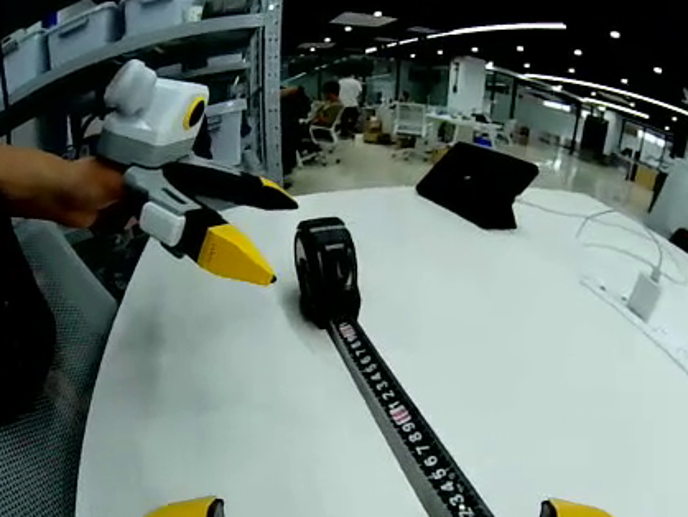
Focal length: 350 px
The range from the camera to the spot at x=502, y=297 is 0.35m.
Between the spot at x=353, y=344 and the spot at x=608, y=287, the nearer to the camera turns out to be the spot at x=353, y=344.
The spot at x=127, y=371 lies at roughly 0.26m from the camera.
